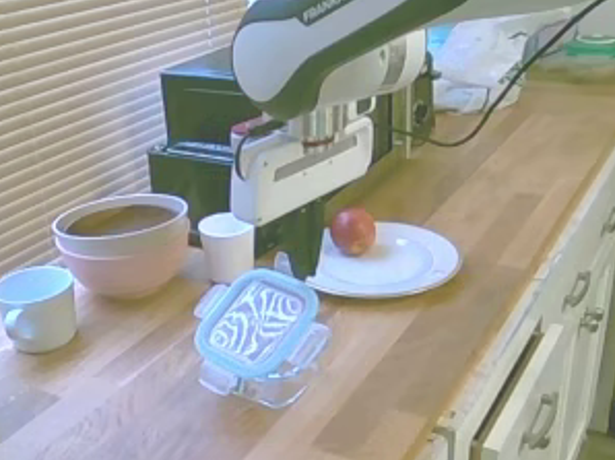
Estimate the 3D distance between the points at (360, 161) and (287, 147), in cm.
13.0
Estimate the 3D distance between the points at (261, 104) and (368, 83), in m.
0.095
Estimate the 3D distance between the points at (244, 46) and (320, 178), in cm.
22.6
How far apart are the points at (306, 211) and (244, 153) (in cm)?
12.0
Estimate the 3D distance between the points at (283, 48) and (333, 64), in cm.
4.7
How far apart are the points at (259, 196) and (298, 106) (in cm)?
14.9
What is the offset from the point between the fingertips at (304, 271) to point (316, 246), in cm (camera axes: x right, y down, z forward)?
1.3, -2.7, -1.8
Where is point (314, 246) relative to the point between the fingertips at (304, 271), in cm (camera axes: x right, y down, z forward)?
1.0, -2.7, -2.1
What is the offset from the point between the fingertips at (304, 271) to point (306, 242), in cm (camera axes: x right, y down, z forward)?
0.1, -3.1, -3.5
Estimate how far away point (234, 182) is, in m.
0.798
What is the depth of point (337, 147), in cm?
86.6
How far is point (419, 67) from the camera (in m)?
0.716
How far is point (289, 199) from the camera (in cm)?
82.8
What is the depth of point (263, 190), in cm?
79.2
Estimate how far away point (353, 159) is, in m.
0.892
